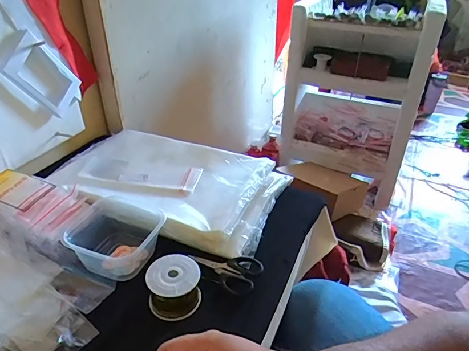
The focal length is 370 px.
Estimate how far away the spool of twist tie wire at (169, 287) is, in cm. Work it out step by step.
Edge pixels: (173, 253), (173, 321)
Actual size ≈ 8.7 cm
Size in the image = 321 − 253 = 68 px
Distance from the camera = focal length × actual size ÷ size in the image = 370 × 8.7 ÷ 68 = 47.3 cm
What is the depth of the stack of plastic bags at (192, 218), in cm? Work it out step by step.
Edge pixels: (52, 173), (254, 252)
Actual size ≈ 39.9 cm
Size in the image = √((254 − 52)² + (252 − 173)²) = 217 px
Distance from the camera = focal length × actual size ÷ size in the image = 370 × 39.9 ÷ 217 = 68.0 cm
